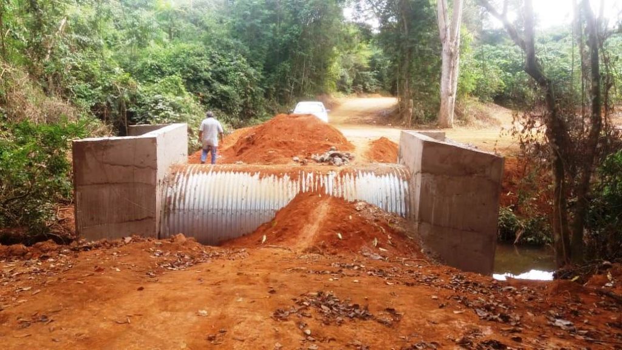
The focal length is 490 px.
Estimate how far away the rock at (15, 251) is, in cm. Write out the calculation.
Endpoints: (0, 251), (28, 249)
True span: about 41.3 cm
Span in pixels = sqrt((28 - 0)^2 + (251 - 249)^2) = 28 px
Distance from the camera = focal length * true span / span in pixels = 490 * 41.3 / 28 = 722.8 cm
